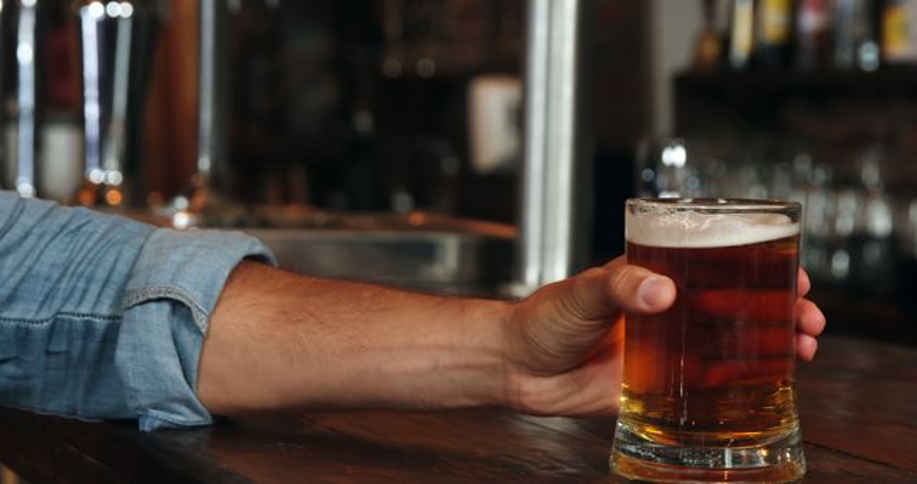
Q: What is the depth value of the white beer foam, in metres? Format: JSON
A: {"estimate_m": 1.22}
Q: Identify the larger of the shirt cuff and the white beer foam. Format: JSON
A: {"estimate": "shirt cuff"}
